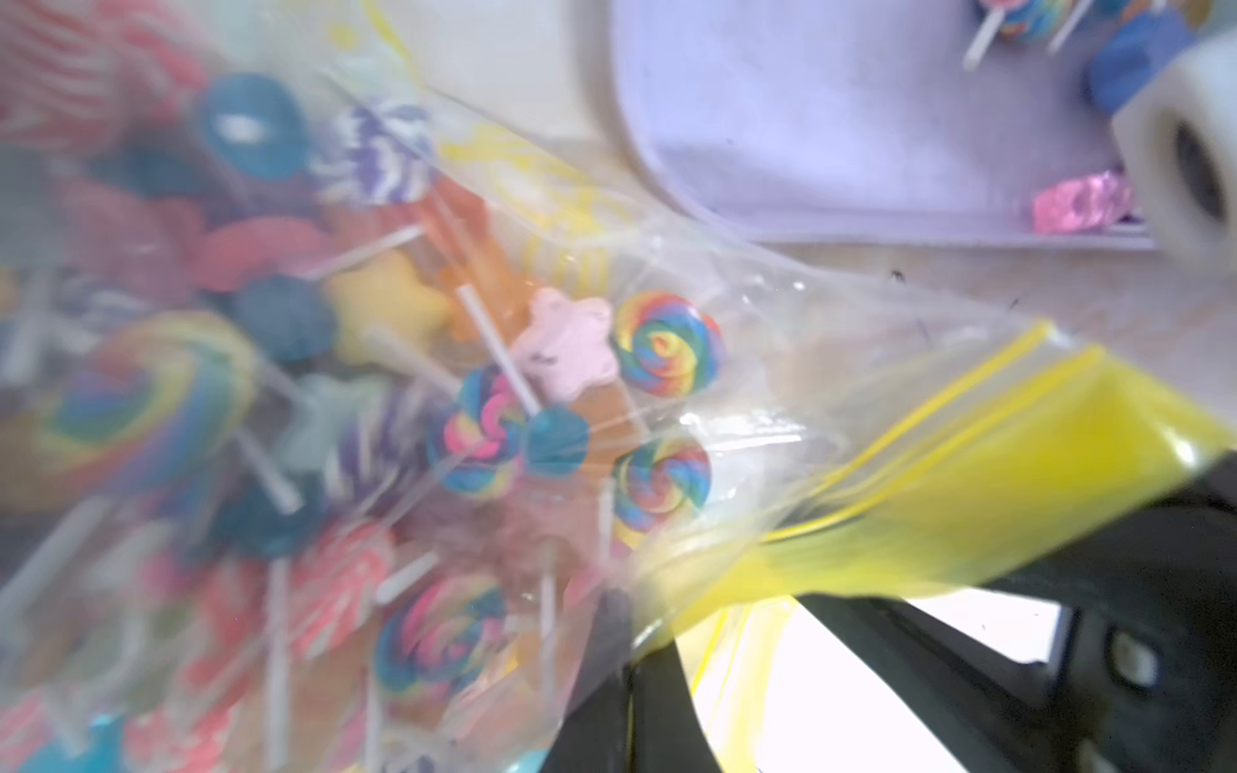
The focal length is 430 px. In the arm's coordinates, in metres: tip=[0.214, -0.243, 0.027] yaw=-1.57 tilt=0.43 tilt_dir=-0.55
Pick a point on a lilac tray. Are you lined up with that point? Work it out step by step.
Lilac tray: at (809, 122)
Where the gripper would land: (606, 575)
Error right in the image ≈ 0.051 m
Error up in the image ≈ 0.107 m
Image right, in the arm's axes = (cos(yaw), sin(yaw)) = (cos(-1.57), sin(-1.57)) = (0.001, -1.000)
Image up, in the arm's axes = (-sin(yaw), cos(yaw)) = (1.000, 0.001)
Move = error right × image right + error up × image up = 0.051 × (0.001, -1.000) + 0.107 × (1.000, 0.001) = (0.107, -0.051) m
Target = tip + move = (0.214, -0.243) + (0.107, -0.051) = (0.321, -0.294) m
Length of the move = √(0.107² + (-0.051)²) = 0.119 m
Lined up (within 0.02 m)? 0.119 ≥ 0.02, so no
